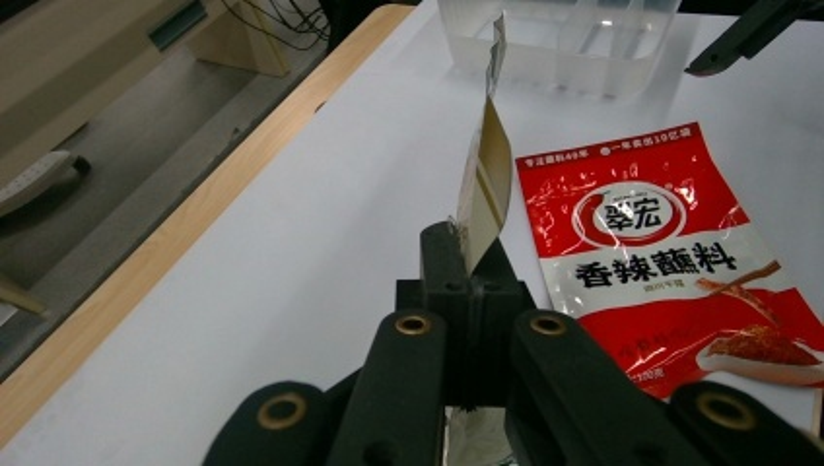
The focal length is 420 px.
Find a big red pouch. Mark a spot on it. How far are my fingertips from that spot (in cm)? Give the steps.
Where the fingertips would meet: at (448, 260), depth ≈ 11.4 cm
Big red pouch: at (665, 274), depth ≈ 30.0 cm
Forward = object depth − fingertip depth = 30.0 − 11.4 = 18.6 cm
Right of the fingertips ≈ 17.1 cm
Down from the fingertips ≈ 2.2 cm
Distance = √(forward² + right² + down²) = √(18.6² + 17.1² + 2.2²) = 25.4 cm
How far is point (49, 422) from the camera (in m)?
0.346
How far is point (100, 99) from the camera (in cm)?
120.7
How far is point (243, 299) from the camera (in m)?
0.377
